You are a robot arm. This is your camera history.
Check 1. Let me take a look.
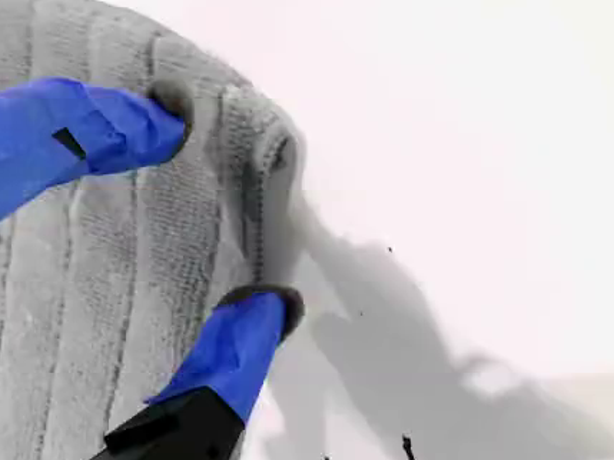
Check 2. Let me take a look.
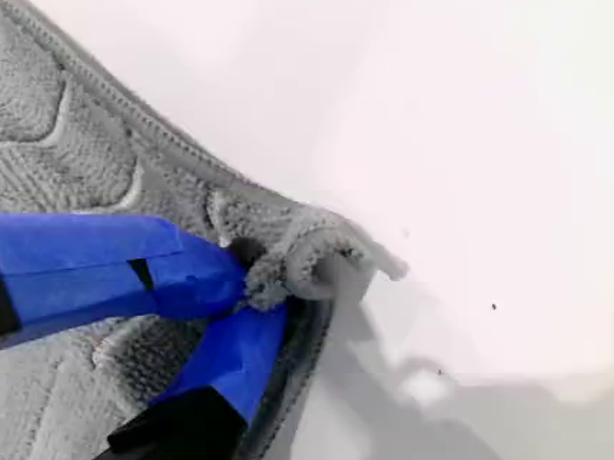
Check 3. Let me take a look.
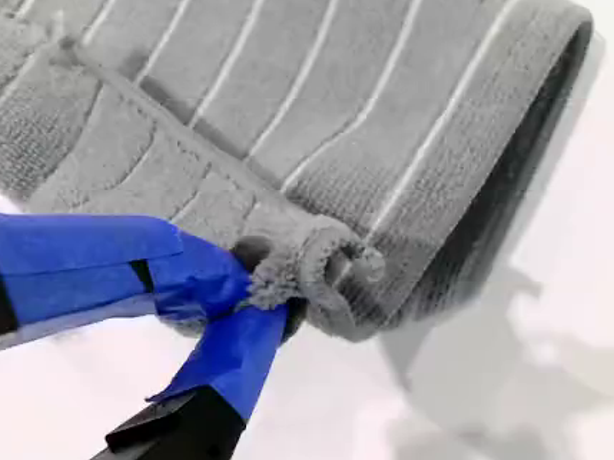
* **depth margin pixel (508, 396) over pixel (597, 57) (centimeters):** 3
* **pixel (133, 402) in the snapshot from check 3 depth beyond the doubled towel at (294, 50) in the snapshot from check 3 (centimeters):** 10
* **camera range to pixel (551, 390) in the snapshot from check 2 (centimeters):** 10
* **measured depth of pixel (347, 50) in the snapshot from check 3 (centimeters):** 17
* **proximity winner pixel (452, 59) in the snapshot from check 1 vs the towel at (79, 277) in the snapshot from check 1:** pixel (452, 59) in the snapshot from check 1
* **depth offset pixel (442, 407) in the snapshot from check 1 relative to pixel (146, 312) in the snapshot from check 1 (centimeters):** -3
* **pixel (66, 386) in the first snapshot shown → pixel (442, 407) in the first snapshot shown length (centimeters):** 11
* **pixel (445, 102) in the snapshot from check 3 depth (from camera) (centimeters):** 16
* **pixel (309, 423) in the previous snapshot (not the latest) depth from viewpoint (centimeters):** 13
